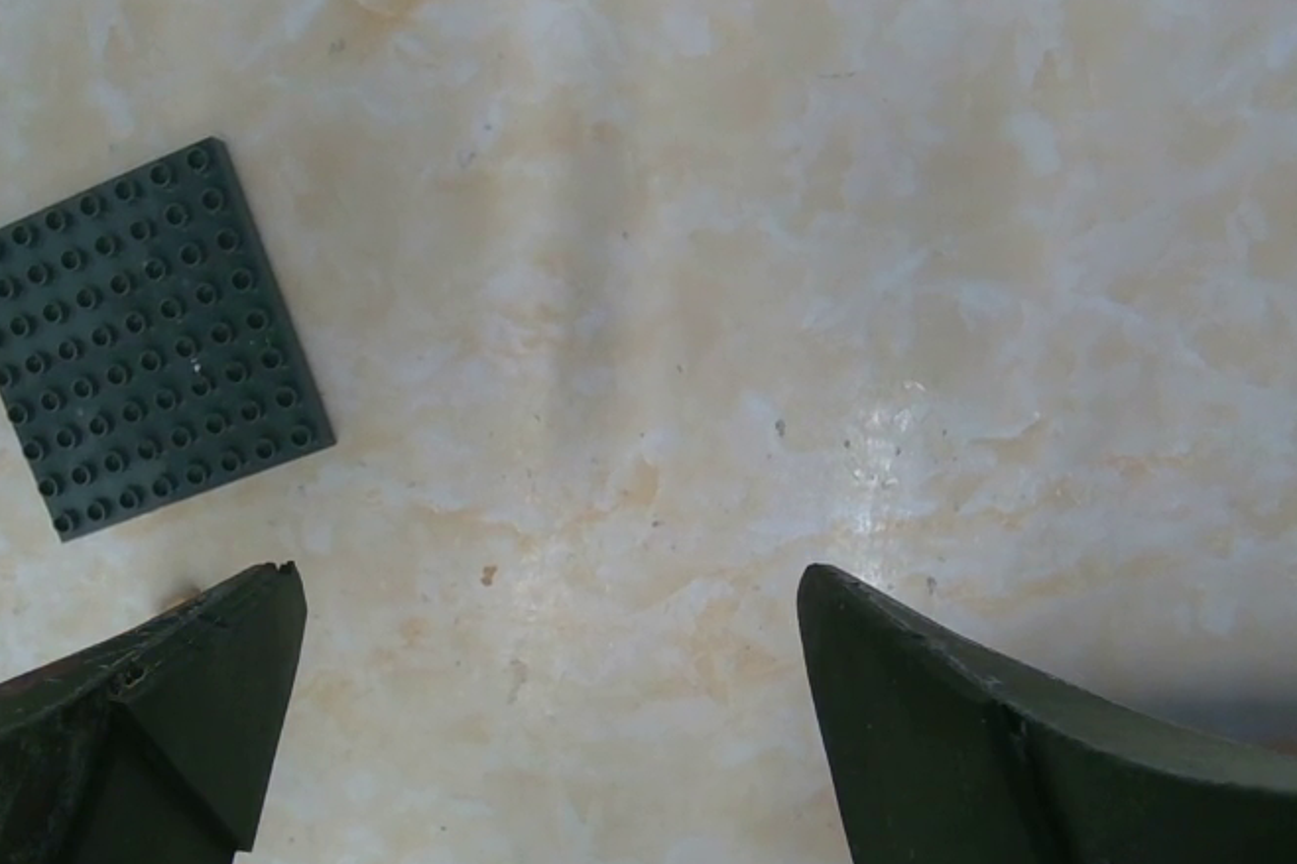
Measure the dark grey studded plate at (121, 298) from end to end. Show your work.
Actual span: about 12.6 cm
Endpoints: (80, 194), (199, 490)
Span in the image = sqrt((199 - 80)^2 + (490 - 194)^2) = 319 px
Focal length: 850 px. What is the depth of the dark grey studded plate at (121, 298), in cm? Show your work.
Depth = focal length * actual span / span in the image = 850 * 12.6 / 319 = 33.6 cm
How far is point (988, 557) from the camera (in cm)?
32.3
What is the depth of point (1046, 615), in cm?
32.4
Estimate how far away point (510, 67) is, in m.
0.318
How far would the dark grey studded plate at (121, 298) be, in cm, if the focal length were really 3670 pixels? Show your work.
Depth = focal length * actual span / span in the image = 3670 * 12.6 / 319 = 145.0 cm
